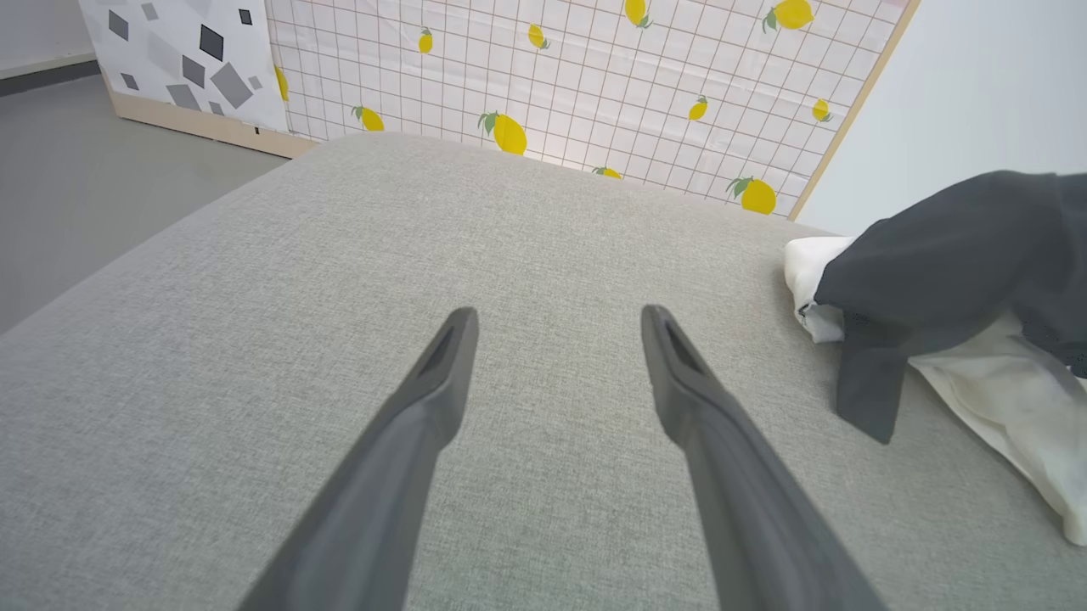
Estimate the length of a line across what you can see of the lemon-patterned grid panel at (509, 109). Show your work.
Actual size ≈ 125.3 cm
Edge pixels: (286, 109), (859, 109)
Apparent size = 859 − 286 = 573 px
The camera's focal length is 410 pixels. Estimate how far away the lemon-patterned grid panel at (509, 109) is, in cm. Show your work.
Distance = focal length × actual size / apparent size = 410 × 125.3 / 573 = 89.7 cm
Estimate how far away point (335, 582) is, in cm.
5.0
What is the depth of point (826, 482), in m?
0.198
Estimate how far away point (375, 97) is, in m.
0.928
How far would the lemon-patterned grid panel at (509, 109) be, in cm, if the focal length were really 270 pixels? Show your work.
Distance = focal length × actual size / apparent size = 270 × 125.3 / 573 = 59.0 cm
